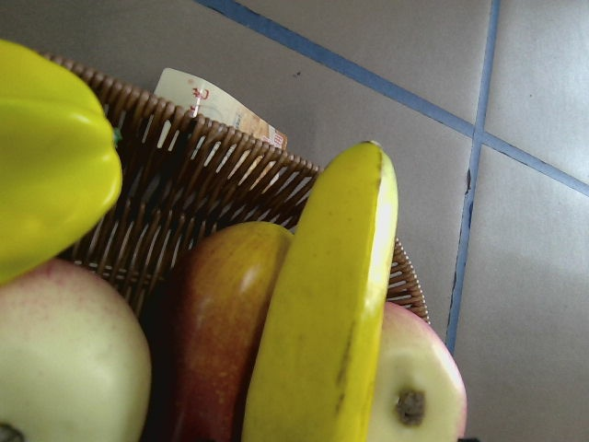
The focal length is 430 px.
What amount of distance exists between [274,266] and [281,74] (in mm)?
124

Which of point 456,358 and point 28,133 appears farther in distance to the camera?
point 456,358

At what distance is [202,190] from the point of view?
0.612 ft

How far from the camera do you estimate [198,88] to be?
0.665 feet

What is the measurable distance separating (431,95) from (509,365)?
0.214m

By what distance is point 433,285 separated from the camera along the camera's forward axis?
0.287 metres

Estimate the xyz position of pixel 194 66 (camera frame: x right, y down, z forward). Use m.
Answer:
(-0.049, -0.074, 0.206)

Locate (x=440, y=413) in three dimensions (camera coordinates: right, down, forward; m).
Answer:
(0.055, 0.074, 0.161)

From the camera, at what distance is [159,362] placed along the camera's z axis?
5.62 inches

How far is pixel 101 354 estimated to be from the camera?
116mm

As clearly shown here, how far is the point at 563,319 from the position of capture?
1.216 feet

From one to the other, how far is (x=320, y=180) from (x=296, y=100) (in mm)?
93

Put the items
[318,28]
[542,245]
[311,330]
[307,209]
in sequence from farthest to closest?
[542,245]
[318,28]
[307,209]
[311,330]

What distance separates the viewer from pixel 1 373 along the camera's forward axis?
101 millimetres

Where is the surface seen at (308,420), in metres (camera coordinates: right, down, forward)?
(0.004, 0.057, 0.122)

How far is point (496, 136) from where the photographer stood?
0.325 metres

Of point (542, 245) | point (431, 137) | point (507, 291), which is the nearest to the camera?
point (431, 137)

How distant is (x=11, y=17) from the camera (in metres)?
0.169

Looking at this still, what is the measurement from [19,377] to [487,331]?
30.3cm

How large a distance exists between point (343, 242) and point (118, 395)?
3.10 inches

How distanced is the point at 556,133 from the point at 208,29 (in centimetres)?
31.3

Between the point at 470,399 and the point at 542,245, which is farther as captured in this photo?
the point at 542,245
